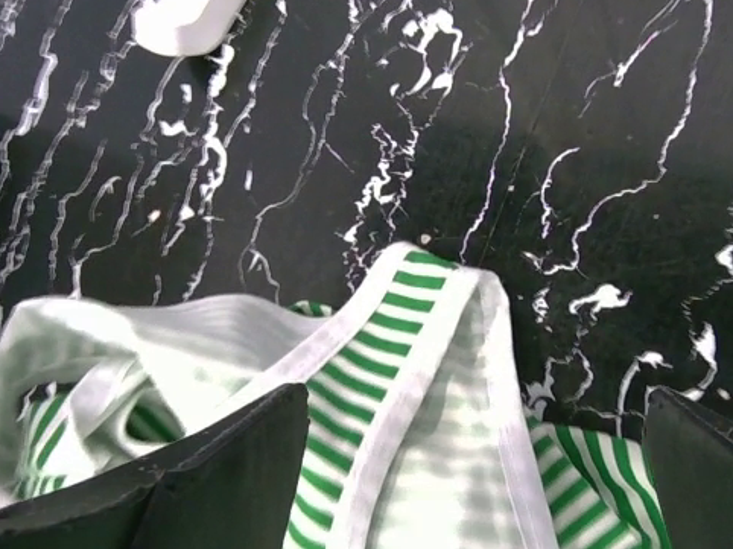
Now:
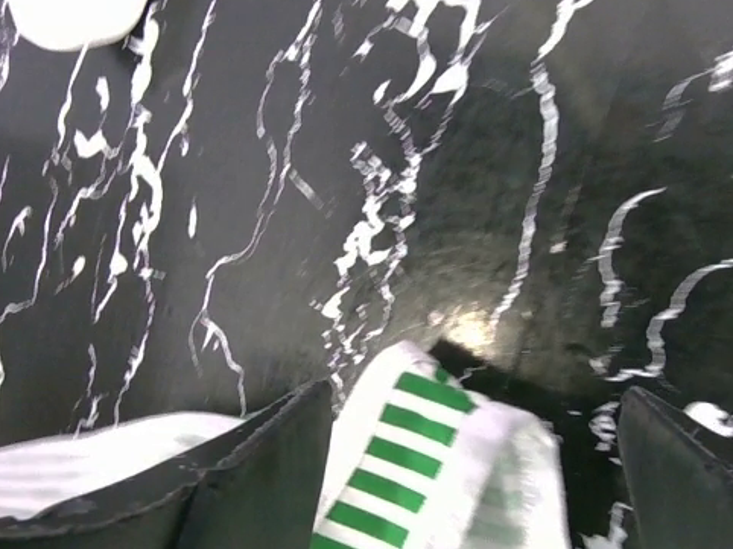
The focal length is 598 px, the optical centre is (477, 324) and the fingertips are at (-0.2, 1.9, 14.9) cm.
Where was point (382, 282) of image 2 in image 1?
[388, 216]
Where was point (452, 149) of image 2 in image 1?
[441, 126]
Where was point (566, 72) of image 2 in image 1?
[520, 76]
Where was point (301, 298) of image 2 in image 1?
[328, 230]
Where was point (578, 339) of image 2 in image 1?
[524, 247]
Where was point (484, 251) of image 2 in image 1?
[461, 192]
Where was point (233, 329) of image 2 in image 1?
[274, 255]
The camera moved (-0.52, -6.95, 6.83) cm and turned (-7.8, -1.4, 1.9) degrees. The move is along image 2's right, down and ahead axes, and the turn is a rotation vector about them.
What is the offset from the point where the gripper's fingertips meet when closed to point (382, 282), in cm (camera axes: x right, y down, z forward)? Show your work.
Match in image 1: (388, 216)
Lens distortion: small
Corrected for the turn = (388, 216) rotated by (7.8, 1.4, -1.9) degrees = (395, 133)
Shift in y = 133 - 282 = -149 px
Pixels from centre = 133 - 324 = -191 px
Depth = (focal length * move down - pixels from centre * move ahead) / shift = (598 * (-6.95) - (-191) * 6.83) / (-149) = (-4156.1 - (-1304.53)) / (-149) = -2851.57 / (-149) = 19.1 cm
Right of the camera = (x - centre x) * depth / focal length = (382 - 477) * 19.1 / 598 = -3.0 cm
Down from the camera = (y - centre y) * depth / focal length = (282 - 324) * 19.1 / 598 = -1.3 cm
From the fingertips = (right, down, depth) - fingertips = (-3.0, -1.3, 19.1) - (-0.2, 1.9, 14.9) = (-2.8, -3.2, 4.2) cm
Would the fingertips close on that exact spot? no
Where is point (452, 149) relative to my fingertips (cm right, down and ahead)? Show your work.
Match in image 1: (441, 126)
Lens distortion: small
Corrected for the turn = (441, 126) rotated by (7.8, 1.4, -1.9) degrees = (446, 32)
Shift in y = 32 - 149 = -117 px
Pixels from centre = 32 - 324 = -292 px
Depth = (focal length * move down - pixels from centre * move ahead) / shift = (598 * (-6.95) - (-292) * 6.83) / (-117) = (-4156.1 - (-1994.36)) / (-117) = -2161.74 / (-117) = 18.5 cm
Right of the camera = (x - centre x) * depth / focal length = (452 - 477) * 18.5 / 598 = -0.8 cm
Down from the camera = (y - centre y) * depth / focal length = (149 - 324) * 18.5 / 598 = -5.4 cm
From the fingertips = (right, down, depth) - fingertips = (-0.8, -5.4, 18.5) - (-0.2, 1.9, 14.9) = (-0.6, -7.3, 3.6) cm
Would the fingertips close on that exact spot? no
